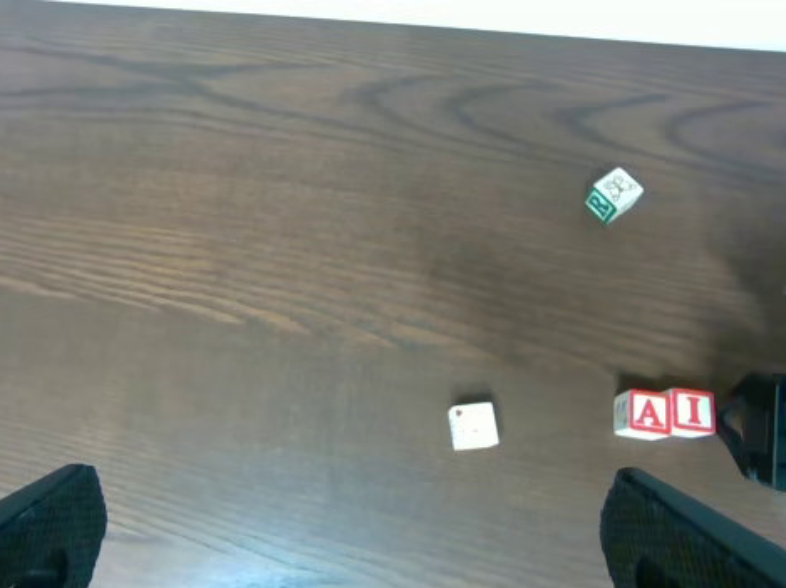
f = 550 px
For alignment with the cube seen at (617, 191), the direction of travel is right.
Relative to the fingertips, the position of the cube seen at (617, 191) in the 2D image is higher.
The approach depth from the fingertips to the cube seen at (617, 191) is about 38.0 cm.
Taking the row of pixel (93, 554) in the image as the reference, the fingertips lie above it.
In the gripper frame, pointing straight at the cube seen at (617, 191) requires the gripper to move down.
